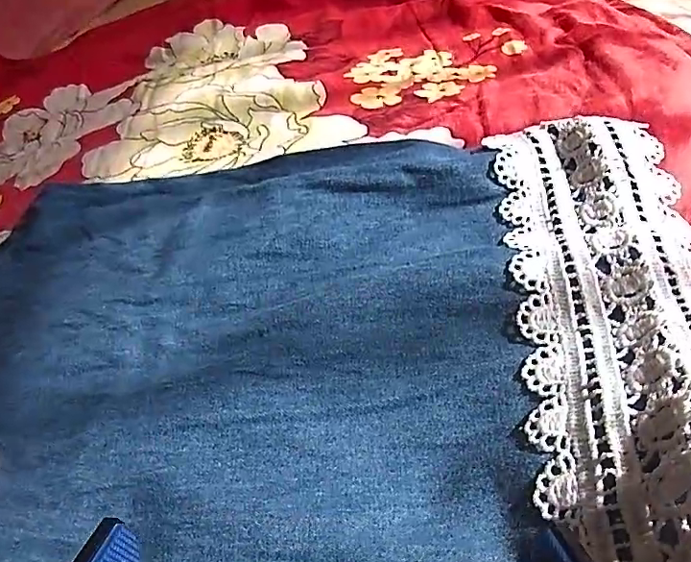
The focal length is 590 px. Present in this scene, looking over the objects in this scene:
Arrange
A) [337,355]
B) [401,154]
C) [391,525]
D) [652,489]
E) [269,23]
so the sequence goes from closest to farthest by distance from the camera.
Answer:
[652,489] < [391,525] < [337,355] < [401,154] < [269,23]

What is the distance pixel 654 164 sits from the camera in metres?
0.20

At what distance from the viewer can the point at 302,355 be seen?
18.4cm

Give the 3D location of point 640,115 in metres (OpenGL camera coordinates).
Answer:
(0.141, 0.084, -0.253)

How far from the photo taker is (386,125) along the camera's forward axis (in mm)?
303

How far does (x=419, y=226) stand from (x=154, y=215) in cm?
12.1

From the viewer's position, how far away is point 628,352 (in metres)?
0.15

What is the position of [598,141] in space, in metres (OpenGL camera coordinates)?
(0.095, 0.056, -0.207)

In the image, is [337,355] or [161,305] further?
[161,305]

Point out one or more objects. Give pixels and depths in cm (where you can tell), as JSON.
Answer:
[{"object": "white lace hem", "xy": [657, 369]}, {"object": "pants", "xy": [244, 360], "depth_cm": 18.9}]

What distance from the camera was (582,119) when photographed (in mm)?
220

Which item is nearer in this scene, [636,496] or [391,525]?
[636,496]

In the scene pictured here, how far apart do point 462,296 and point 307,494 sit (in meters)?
0.08

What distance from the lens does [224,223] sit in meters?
0.24

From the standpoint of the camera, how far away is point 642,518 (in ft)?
0.35

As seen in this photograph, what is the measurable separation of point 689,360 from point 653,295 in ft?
0.11

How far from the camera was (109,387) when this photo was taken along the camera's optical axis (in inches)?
7.80

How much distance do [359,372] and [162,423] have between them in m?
0.07
